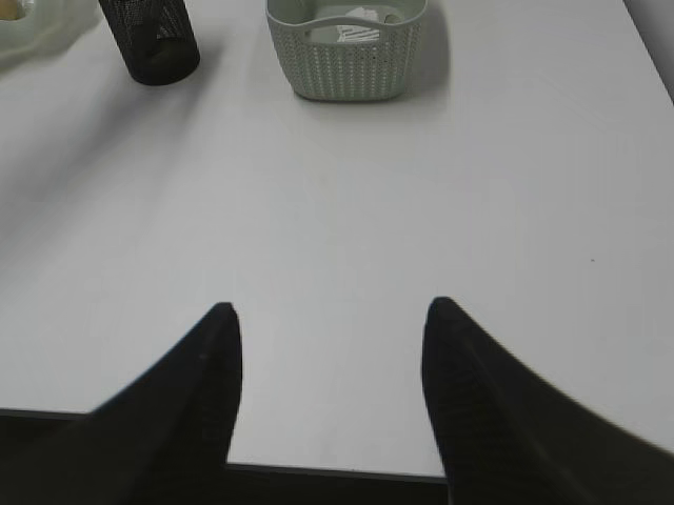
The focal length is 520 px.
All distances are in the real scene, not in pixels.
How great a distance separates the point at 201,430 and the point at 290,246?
33.0 centimetres

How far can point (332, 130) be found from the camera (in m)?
0.50

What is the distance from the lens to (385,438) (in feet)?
1.07

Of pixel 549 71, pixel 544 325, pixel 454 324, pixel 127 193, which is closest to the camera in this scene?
pixel 454 324

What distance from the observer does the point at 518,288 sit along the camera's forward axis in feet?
1.26

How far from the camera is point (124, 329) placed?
0.38m

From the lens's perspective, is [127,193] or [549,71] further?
[549,71]

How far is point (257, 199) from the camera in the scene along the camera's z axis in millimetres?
451

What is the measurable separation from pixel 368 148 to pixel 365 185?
0.05 meters

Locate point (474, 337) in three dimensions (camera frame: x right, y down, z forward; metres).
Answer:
(0.026, 0.020, 0.099)

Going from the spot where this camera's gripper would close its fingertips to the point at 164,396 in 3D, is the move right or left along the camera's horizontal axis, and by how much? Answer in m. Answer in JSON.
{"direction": "left", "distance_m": 0.026}

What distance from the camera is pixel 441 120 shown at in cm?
49.8

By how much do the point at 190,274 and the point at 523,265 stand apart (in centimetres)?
25.9

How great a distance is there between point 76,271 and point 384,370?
0.26 m

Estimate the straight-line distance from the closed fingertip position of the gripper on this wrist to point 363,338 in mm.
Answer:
252

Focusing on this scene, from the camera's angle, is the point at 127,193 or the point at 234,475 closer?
the point at 234,475

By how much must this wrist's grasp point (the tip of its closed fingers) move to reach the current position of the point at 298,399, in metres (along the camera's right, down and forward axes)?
(-0.026, 0.085, 0.222)

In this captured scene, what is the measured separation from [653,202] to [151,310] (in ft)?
1.34

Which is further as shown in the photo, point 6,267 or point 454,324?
point 6,267

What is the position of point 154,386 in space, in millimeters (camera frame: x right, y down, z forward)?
(-29, 24, 83)

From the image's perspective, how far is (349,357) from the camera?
14.15 inches

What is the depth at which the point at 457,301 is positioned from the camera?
1.251 ft

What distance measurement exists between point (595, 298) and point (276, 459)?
25.0 centimetres

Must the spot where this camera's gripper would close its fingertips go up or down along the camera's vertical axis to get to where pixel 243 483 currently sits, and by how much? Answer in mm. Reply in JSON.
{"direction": "down", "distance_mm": 130}

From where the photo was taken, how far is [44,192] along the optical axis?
46.8 centimetres

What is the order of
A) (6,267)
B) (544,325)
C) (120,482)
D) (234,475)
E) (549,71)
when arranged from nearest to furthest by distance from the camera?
(120,482)
(234,475)
(544,325)
(6,267)
(549,71)

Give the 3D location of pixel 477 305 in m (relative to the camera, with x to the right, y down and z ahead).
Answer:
(0.101, 0.053, 0.378)
